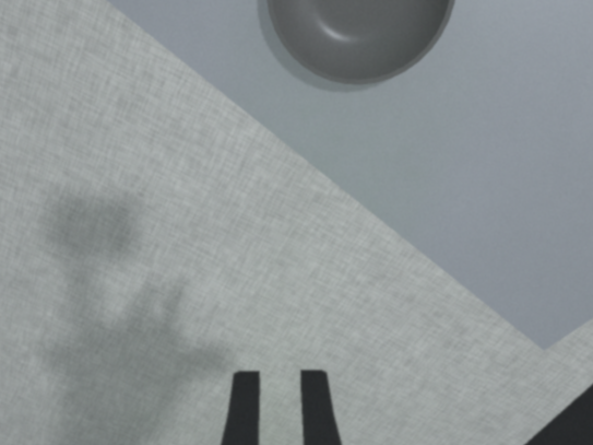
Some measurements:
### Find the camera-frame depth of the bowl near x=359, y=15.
344 mm.

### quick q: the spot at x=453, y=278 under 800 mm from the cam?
Yep.

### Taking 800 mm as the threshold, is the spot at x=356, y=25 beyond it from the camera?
Nope.

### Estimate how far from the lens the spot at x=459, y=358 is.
465 mm.

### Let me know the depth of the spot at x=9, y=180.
429 mm.

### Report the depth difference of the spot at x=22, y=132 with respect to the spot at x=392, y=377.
-74 mm.

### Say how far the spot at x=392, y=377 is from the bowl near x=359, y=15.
283 mm.

